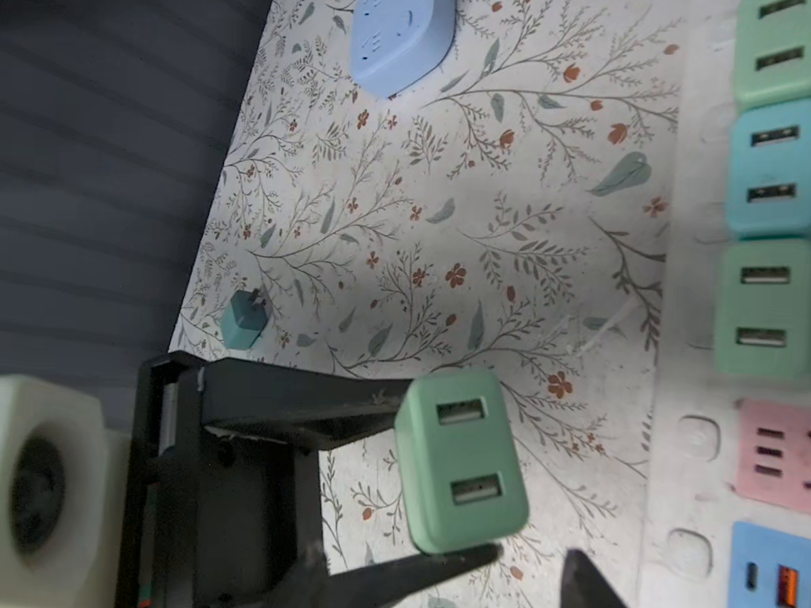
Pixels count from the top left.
Prompt: After swapping the positions of the loose teal plug at (242, 329) and the mint-green two-port plug at (461, 463) in an editor, which side of the mint-green two-port plug at (461, 463) is the loose teal plug at (242, 329) on, left or right?
a) left
b) right
Response: b

Prompt: Suppose someone rolled the mint-green two-port plug at (461, 463) directly at the loose teal plug at (242, 329). Would it head toward the left or right of the photo?
a) left
b) right
Response: a

